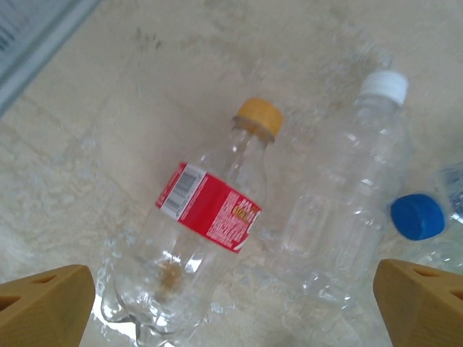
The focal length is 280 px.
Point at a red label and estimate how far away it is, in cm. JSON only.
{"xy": [197, 199], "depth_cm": 15.3}
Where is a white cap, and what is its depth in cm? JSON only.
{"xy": [388, 83], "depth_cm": 19.8}
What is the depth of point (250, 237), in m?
0.216
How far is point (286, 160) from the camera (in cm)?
22.5
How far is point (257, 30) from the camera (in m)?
0.234
